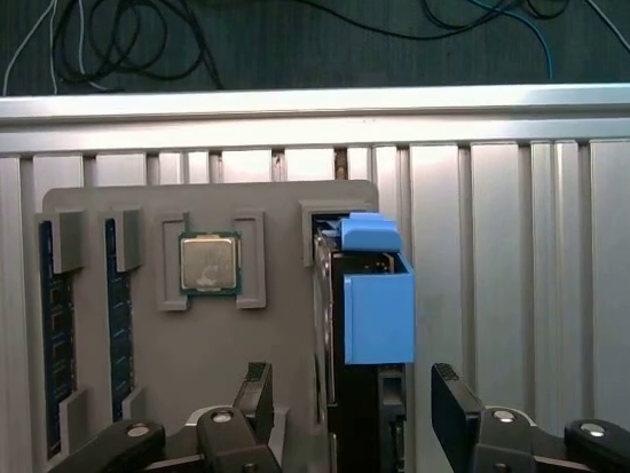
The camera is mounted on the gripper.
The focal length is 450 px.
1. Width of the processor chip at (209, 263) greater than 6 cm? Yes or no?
no
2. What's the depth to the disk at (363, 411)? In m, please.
0.135 m
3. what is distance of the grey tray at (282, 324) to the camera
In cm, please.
28.1 cm
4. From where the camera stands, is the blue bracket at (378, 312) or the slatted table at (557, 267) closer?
the blue bracket
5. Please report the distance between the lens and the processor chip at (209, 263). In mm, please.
268 mm
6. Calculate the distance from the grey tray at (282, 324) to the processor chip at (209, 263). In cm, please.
5.9 cm
